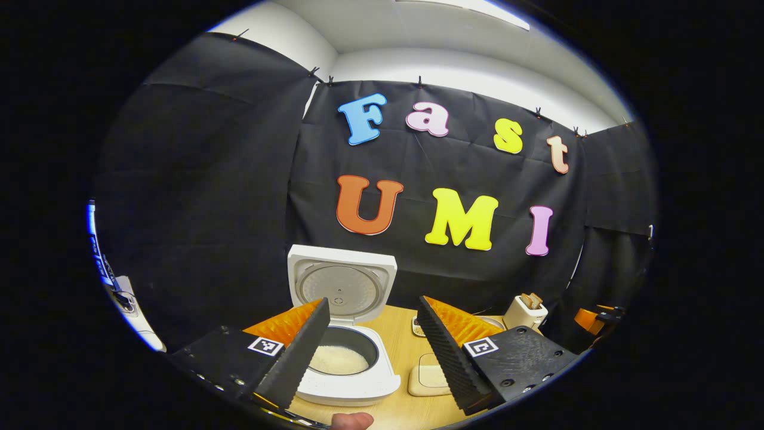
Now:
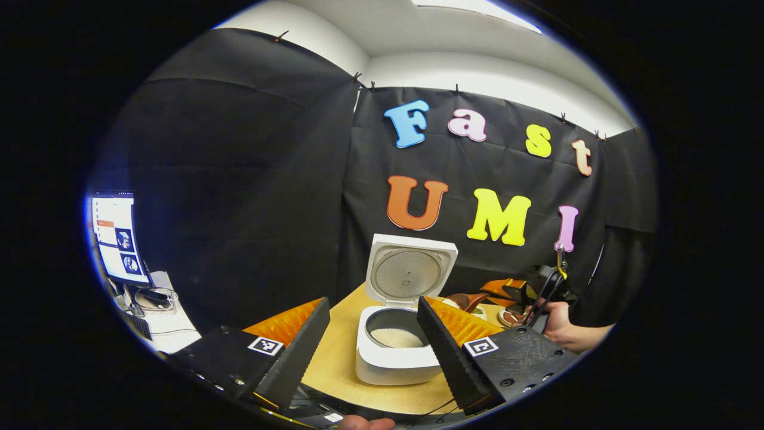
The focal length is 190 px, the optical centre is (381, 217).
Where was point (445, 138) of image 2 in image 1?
[402, 133]
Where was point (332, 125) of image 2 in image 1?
[281, 122]
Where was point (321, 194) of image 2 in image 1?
[265, 196]
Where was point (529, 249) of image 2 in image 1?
[496, 254]
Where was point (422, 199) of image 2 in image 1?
[375, 201]
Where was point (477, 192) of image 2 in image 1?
[437, 192]
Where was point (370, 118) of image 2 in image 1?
[323, 114]
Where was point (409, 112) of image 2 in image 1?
[365, 106]
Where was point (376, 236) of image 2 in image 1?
[294, 248]
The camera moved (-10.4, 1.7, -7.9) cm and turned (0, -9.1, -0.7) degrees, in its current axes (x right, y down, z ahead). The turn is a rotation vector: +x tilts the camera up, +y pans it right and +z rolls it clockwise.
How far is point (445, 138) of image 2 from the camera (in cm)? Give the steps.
Match in image 1: (402, 133)
Lens distortion: too large to triangulate
Depth ~ 92.4 cm
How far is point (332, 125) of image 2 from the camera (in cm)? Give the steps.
Match in image 1: (281, 122)
Lens distortion: too large to triangulate
Depth ~ 88.8 cm
